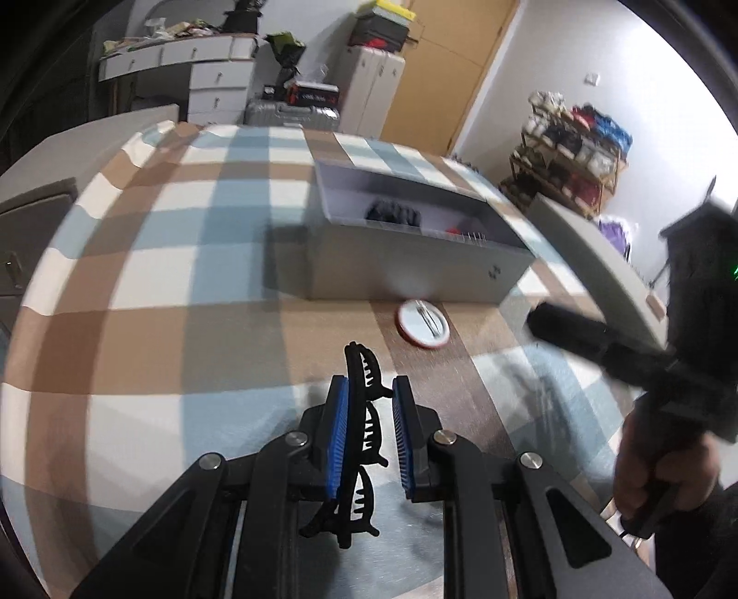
- Using depth, how far is the spot at (378, 507) from the spot at (151, 306)? Tell me briefly.
- Roughly 18.3 cm in a straight line.
- 16 cm — is the spot at (378, 507) closer than that to the camera?
- yes
- From the camera, how far is the spot at (260, 192)? Answer in a sentence.
- The camera is 26.8 cm from the spot at (260, 192).
- When you look at this picture and think about how far things are from the camera, which would you say is nearer, the spot at (290, 263) or the spot at (210, 450)? Tell me briefly.
- The spot at (210, 450), I think.
- Determine whether the spot at (151, 306) is positioned at a distance of less than 10 cm from the camera.
- no
- Depth of the spot at (586, 184) from the viewer? Answer in a sentence.
- The depth is 104.3 cm.
- What's the depth of the spot at (400, 328) in this frame? Tell me briefly.
- Close to 19.6 cm.
